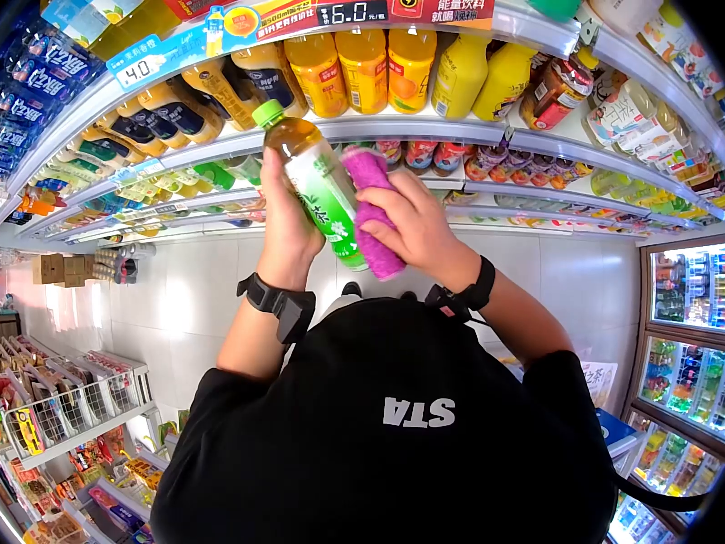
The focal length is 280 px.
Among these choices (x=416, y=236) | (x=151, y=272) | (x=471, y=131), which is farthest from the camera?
(x=151, y=272)

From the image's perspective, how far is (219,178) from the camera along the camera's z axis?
617 millimetres

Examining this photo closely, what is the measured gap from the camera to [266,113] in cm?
23.1

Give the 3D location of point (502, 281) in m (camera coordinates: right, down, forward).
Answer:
(0.185, 0.012, 0.333)

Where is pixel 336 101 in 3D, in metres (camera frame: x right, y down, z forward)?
(-0.035, -0.255, 0.360)

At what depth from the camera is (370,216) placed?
269 mm

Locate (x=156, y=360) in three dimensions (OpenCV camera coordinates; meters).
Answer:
(-1.475, 0.645, 1.526)

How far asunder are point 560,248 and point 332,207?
4.942 feet

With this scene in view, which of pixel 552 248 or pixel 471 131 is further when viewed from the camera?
pixel 552 248

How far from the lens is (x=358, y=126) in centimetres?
42.6

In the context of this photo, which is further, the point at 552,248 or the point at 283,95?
the point at 552,248

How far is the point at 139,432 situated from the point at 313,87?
86.36 inches

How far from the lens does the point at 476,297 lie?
12.63 inches

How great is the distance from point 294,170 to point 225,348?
0.825 ft

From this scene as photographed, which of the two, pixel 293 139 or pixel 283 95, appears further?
pixel 283 95

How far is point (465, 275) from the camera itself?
12.58 inches

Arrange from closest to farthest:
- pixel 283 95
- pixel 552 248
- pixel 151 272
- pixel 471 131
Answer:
pixel 283 95, pixel 471 131, pixel 552 248, pixel 151 272

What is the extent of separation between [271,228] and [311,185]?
0.205ft

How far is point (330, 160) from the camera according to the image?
26.1cm

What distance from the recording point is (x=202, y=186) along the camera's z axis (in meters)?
0.65

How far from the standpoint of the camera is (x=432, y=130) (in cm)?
43.6

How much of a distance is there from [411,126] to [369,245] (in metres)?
0.27

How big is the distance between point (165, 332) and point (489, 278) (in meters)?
1.90
